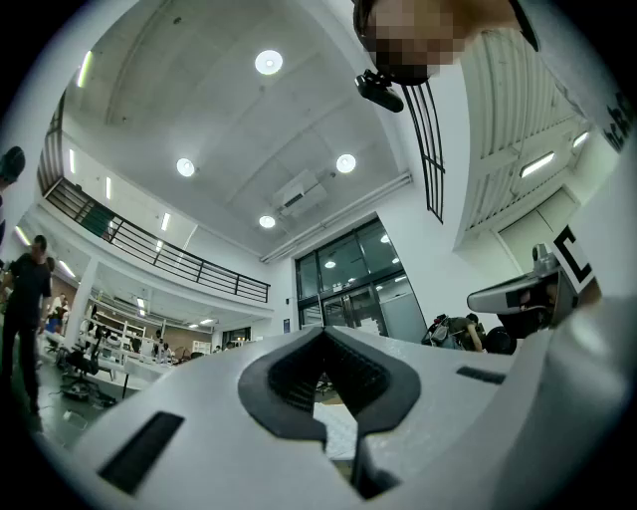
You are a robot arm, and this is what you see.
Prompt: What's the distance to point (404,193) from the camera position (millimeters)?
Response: around 4113 millimeters

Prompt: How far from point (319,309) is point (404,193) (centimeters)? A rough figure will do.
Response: around 442 centimeters

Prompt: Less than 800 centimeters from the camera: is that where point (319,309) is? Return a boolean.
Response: true

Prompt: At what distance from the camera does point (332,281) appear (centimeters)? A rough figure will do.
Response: around 475 centimeters

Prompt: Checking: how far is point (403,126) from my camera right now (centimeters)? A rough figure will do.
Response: around 246 centimeters

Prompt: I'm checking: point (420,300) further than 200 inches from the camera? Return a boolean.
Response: false

